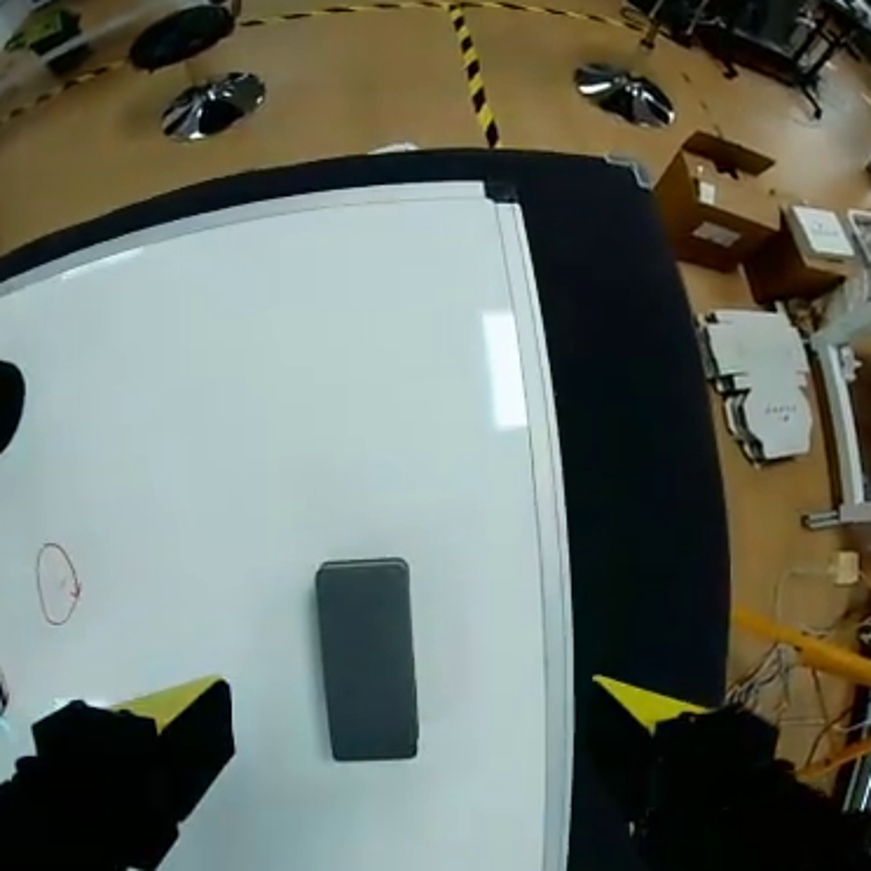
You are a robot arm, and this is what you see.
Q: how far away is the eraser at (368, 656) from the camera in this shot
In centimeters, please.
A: 25.1
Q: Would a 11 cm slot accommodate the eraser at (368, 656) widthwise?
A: Yes.
